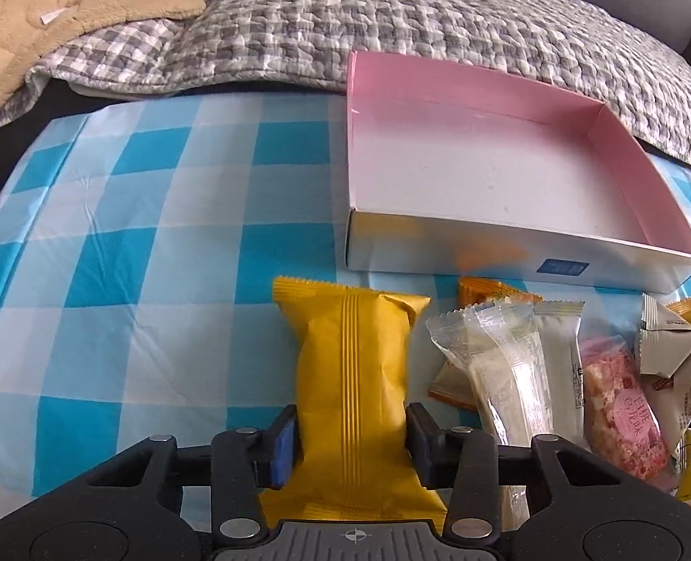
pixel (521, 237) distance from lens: 0.19 metres
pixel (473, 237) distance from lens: 0.20 metres
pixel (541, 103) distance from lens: 0.31 metres
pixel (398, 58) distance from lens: 0.29 metres
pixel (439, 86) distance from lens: 0.31 metres
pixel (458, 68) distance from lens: 0.30 metres
